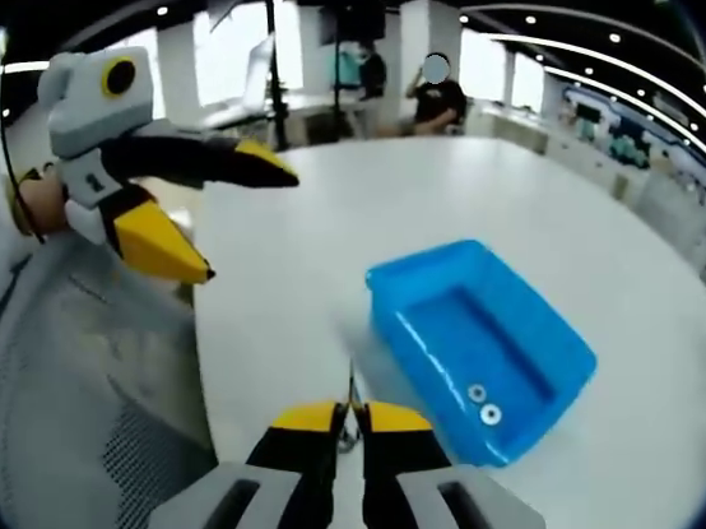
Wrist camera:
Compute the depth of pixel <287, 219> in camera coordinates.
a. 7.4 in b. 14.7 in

b

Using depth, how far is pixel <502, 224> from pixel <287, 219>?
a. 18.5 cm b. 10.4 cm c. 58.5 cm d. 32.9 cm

d

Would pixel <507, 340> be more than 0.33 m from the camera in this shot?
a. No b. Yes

a

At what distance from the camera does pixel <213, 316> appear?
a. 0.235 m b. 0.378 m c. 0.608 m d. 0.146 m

a

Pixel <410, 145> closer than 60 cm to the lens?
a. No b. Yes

a

